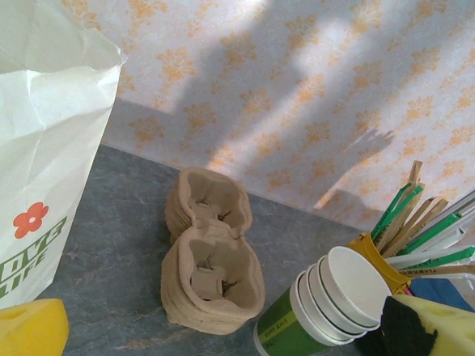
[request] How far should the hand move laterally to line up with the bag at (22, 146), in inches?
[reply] Left: 3.7 inches
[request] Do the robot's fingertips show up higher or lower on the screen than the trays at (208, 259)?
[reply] Lower
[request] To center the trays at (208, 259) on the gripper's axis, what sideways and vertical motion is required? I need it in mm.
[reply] Left: 19 millimeters, then down: 168 millimeters
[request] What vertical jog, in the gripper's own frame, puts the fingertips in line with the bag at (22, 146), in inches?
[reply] Up: 1.1 inches
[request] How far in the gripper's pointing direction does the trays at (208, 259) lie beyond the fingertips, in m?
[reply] ~0.246 meters
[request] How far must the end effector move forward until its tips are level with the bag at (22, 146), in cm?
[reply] ~7.0 centimeters
